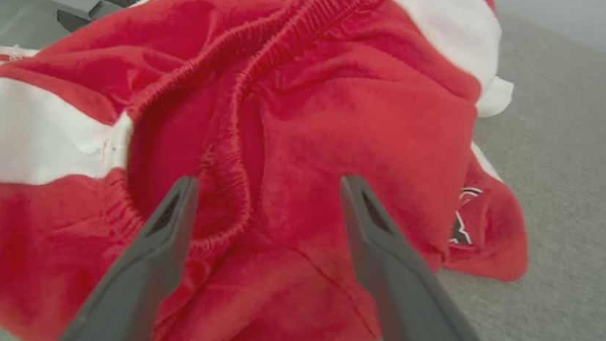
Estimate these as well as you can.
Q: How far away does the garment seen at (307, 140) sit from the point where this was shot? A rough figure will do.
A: 15 cm
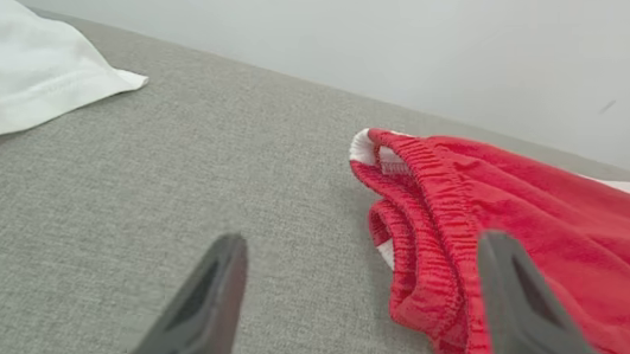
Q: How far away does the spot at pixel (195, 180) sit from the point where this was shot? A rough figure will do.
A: 28 cm
